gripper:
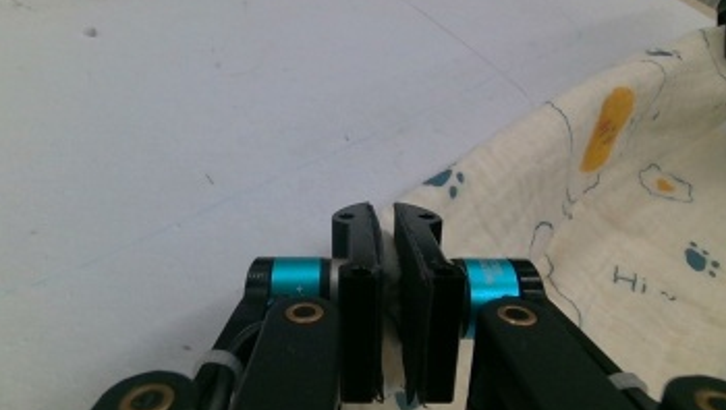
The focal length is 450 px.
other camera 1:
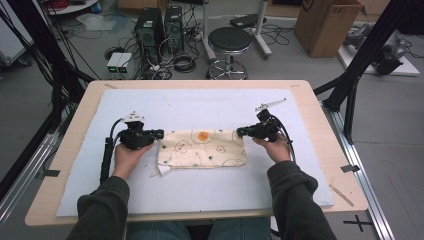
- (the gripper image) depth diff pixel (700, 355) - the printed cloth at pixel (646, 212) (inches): -1.9
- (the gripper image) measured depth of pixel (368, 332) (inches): 3.1
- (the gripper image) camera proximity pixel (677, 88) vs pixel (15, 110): pixel (15, 110)
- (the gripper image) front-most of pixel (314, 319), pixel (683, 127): pixel (314, 319)
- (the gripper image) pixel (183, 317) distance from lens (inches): 5.2
